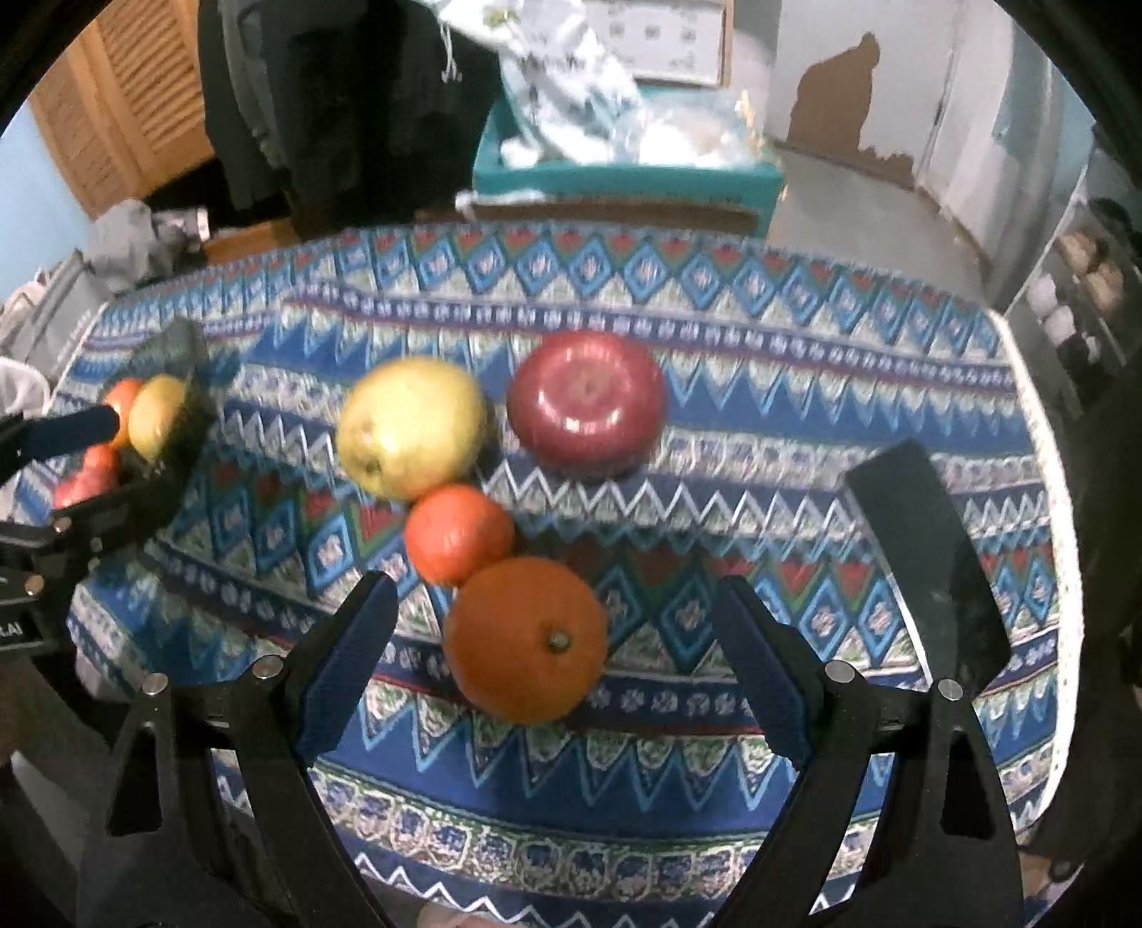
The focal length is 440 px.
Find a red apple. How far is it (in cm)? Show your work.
Pixel: (589, 400)
Opposite edges: (506, 405), (668, 405)
Size in pixels = 668 - 506 = 162 px
Real size ≈ 7.0 cm
Distance = focal length · real size / size in pixels = 440 · 7.0 / 162 = 19.0 cm
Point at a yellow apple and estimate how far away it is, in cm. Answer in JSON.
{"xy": [411, 436], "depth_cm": 16.7}
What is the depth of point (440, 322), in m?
0.271
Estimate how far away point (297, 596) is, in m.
0.193
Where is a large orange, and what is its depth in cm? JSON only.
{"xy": [527, 639], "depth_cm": 13.7}
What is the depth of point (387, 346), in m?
0.264
